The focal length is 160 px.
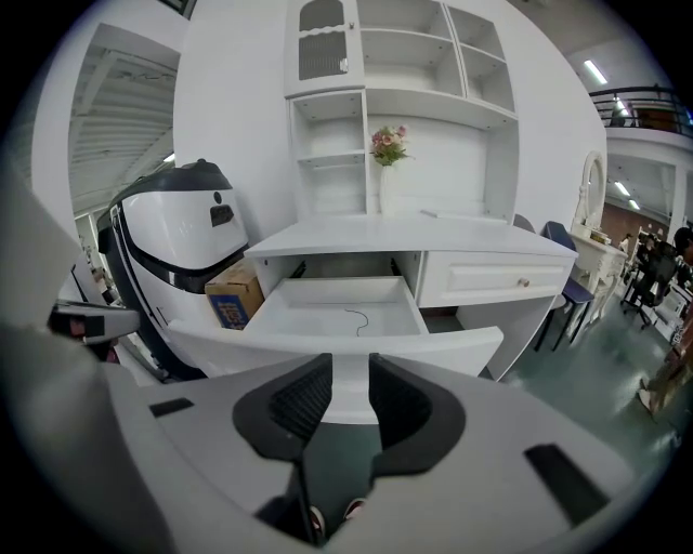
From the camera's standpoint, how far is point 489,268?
0.319 metres

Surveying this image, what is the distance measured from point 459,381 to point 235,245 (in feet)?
2.819

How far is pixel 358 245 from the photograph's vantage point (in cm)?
30.9

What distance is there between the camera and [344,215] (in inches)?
25.62

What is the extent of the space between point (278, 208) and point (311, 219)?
33.4 centimetres

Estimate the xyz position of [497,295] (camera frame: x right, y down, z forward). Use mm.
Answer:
(397, 51, 351)

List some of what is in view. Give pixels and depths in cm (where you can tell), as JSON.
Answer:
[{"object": "thin wire", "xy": [367, 321]}, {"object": "desk", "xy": [433, 234], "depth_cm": 36.7}]

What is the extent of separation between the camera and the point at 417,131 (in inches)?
24.97

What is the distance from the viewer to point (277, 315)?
0.388m

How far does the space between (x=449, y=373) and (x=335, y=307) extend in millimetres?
395

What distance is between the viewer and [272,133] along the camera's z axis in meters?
0.654

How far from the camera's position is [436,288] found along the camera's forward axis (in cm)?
34.6

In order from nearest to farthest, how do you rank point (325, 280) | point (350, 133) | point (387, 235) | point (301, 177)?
1. point (387, 235)
2. point (325, 280)
3. point (301, 177)
4. point (350, 133)

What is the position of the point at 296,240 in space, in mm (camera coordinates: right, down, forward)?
(-125, -85, 371)

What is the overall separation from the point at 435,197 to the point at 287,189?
0.808m

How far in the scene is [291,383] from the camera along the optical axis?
0.221 feet

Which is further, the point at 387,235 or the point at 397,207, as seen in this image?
the point at 397,207

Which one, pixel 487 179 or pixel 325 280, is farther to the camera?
pixel 487 179
